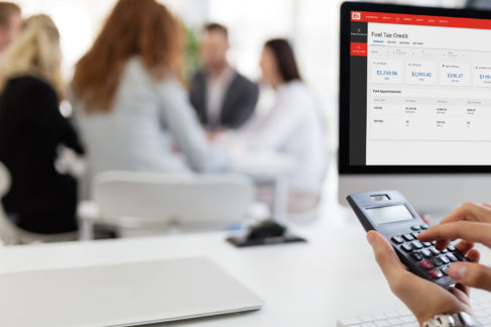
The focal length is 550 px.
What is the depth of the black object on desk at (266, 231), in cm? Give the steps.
Opposite edges: (229, 243), (303, 237)
Real size ~ 15.5 cm
Size in pixels = sqrt((303 - 229)**2 + (243 - 237)**2) = 74 px
Distance = focal length * real size / size in pixels = 550 * 15.5 / 74 = 115.2 cm
